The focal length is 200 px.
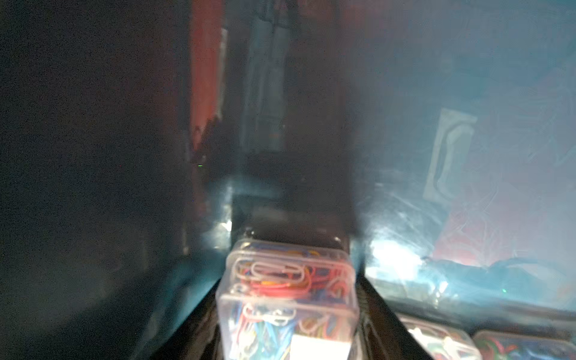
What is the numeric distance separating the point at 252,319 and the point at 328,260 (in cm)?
3.3

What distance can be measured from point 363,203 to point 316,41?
0.182 ft

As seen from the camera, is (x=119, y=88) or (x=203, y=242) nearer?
(x=119, y=88)

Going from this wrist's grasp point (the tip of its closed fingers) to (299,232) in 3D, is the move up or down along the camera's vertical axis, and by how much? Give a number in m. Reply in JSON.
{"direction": "up", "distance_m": 0.028}

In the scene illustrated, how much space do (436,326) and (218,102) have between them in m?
0.131

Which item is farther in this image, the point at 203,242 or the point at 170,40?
the point at 203,242

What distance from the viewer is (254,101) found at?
0.222 ft

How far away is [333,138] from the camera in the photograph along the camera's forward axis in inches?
2.78

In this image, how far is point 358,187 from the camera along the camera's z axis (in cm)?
7.6

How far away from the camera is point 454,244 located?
0.270 ft

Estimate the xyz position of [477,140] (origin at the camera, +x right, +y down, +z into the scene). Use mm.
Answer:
(62, -11, 67)

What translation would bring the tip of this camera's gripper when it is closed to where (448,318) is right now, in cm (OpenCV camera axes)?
(7.5, 1.5, 0.1)

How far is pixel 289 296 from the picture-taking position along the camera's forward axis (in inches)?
2.71

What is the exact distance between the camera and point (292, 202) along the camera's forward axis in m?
0.078

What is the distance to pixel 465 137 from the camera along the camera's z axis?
67 millimetres

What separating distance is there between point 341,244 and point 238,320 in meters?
0.046

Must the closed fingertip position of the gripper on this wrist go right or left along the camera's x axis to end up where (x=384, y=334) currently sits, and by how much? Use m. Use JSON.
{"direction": "right", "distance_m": 0.029}

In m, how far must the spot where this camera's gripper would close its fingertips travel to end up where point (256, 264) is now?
0.031

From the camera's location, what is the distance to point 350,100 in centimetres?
6.5

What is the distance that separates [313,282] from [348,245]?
0.022 meters

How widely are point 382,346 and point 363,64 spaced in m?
0.080

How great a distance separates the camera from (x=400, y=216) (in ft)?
0.263

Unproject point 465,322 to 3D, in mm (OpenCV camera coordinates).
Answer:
(83, 67, 96)

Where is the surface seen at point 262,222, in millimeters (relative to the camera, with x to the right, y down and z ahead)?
(-12, 18, 83)
